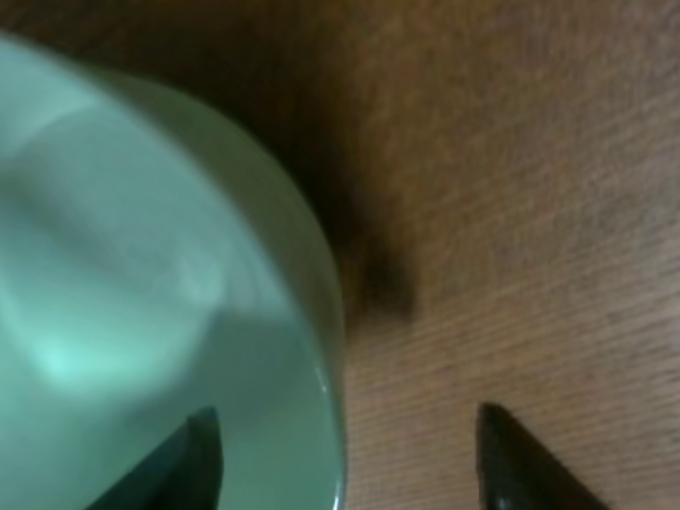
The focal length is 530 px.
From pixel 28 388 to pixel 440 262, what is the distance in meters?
0.12

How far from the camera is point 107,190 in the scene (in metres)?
0.12

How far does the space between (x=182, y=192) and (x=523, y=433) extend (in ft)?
0.27

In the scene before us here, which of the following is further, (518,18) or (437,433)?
(437,433)

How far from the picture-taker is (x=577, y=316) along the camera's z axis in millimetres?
110

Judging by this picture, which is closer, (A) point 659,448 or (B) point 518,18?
(B) point 518,18

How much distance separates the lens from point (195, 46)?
0.11 meters

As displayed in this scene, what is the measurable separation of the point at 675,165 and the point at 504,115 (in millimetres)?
32

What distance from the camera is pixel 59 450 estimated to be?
0.469 ft

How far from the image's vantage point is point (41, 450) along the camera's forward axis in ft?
0.46

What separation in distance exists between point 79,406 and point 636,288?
0.14 metres

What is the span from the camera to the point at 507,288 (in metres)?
0.11

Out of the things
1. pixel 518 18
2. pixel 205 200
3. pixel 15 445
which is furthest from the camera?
pixel 15 445

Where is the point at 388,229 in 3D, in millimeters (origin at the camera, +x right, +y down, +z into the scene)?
(10, -5, 113)

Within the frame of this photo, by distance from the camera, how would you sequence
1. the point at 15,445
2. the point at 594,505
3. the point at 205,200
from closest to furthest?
the point at 594,505
the point at 205,200
the point at 15,445

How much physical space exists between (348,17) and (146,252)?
0.07 metres

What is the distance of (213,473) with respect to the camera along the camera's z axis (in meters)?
0.09

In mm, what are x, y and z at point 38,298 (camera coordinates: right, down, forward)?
(-80, 11, 140)

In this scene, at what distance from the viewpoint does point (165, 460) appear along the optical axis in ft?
0.24

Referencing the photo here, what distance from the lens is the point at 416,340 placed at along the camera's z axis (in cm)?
12.2

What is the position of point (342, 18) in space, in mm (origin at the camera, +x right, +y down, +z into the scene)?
(0, -45, 99)

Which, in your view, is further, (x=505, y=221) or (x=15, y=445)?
(x=15, y=445)

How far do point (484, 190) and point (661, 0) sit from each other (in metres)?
0.04
